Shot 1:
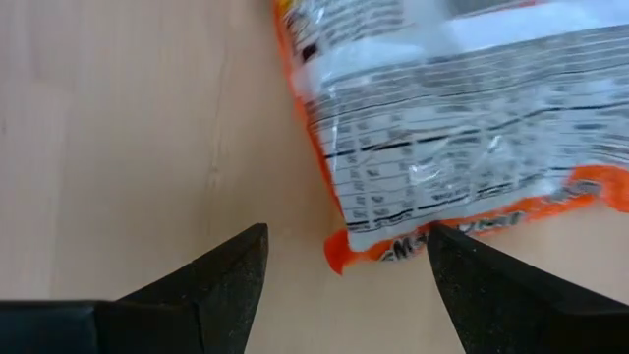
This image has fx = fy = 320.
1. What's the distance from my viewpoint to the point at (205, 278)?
Somewhere near 6.7 cm.
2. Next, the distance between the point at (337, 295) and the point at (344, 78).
Somewhere around 8.2 cm.
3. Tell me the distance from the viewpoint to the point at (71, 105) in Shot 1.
Roughly 10.6 cm.
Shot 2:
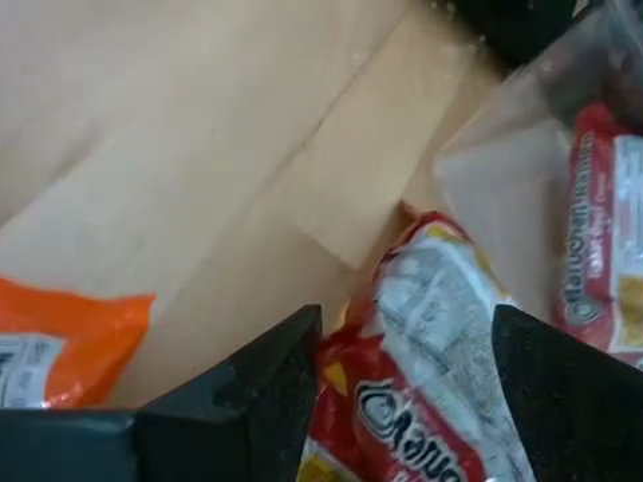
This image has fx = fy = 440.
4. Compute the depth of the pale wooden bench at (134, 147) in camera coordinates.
That's 14.5 cm.
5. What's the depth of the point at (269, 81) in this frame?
The depth is 17.7 cm.
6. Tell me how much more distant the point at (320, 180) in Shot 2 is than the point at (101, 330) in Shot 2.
About 6.9 cm.
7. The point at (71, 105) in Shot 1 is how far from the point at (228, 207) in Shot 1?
About 6.2 cm apart.
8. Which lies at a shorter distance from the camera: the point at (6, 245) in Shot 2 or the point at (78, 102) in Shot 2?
It's the point at (6, 245) in Shot 2.
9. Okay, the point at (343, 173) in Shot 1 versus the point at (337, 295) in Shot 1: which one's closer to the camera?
The closer one is the point at (343, 173) in Shot 1.
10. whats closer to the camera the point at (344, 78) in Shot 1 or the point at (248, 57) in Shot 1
I'd say the point at (344, 78) in Shot 1.
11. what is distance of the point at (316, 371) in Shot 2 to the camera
I'd say 9.6 cm.
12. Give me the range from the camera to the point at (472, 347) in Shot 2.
Maybe 11.0 cm.
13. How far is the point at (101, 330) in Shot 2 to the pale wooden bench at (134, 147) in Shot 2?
~6.5 cm
